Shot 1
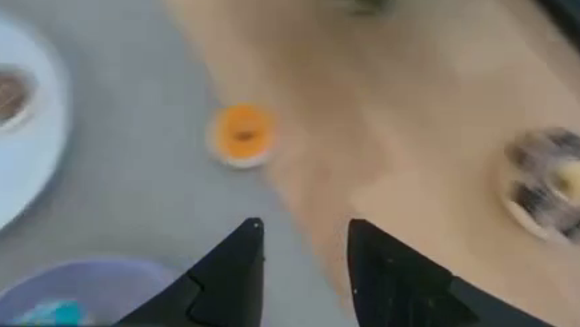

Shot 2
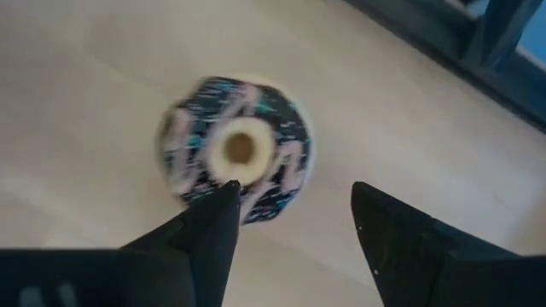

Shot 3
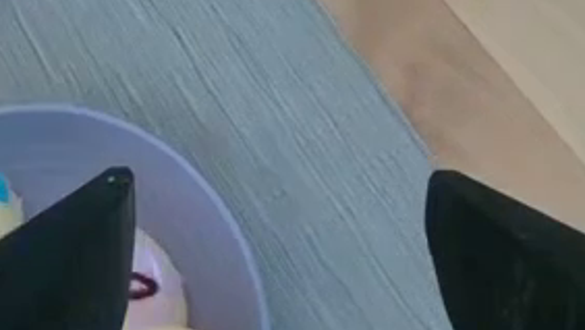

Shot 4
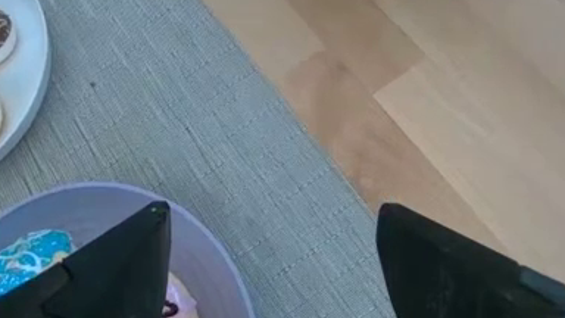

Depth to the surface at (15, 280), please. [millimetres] about 221 mm
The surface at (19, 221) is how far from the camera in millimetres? about 278 mm
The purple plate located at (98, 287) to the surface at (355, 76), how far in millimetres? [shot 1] about 259 mm
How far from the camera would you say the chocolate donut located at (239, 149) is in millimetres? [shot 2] about 143 mm
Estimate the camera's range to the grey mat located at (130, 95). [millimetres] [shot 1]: about 350 mm
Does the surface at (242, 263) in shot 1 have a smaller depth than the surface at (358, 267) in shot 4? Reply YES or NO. YES
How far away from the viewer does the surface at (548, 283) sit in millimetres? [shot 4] about 73 mm
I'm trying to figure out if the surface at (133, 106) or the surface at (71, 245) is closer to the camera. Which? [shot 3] the surface at (71, 245)
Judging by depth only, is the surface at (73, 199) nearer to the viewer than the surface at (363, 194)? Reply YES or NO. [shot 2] NO
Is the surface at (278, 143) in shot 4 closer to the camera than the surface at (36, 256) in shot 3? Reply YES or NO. NO
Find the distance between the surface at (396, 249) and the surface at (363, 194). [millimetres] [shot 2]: about 23 mm
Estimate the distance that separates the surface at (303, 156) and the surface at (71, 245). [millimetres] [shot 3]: about 226 mm
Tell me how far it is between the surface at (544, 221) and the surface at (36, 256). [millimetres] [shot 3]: about 62 mm
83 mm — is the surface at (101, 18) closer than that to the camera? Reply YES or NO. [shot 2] NO
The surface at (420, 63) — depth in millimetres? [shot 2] about 184 mm
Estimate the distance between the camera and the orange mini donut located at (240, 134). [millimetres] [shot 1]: about 328 mm
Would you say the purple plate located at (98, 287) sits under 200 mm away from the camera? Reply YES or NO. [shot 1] NO
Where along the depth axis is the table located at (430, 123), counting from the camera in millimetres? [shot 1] about 363 mm
